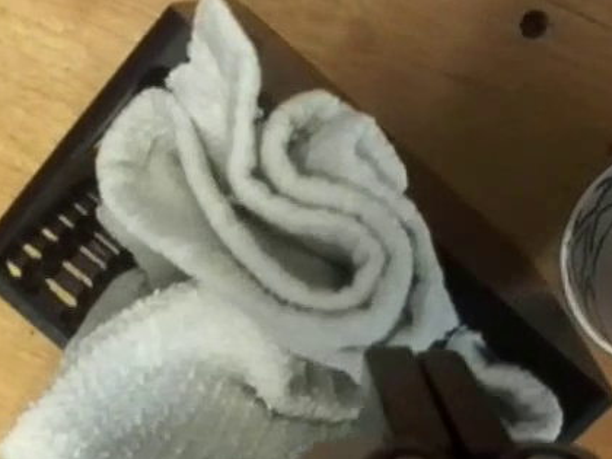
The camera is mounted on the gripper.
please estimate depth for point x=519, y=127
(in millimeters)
Looks like 362 millimeters.
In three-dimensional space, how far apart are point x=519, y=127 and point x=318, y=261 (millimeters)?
Somewhere around 192 millimeters.
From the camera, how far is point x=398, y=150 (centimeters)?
Point x=398, y=150 sits about 35.8 centimeters away.
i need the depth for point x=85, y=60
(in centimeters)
The depth is 36.5 centimeters.
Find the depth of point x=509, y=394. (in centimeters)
Depth: 18.9 centimeters.
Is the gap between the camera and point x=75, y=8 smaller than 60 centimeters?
Yes.
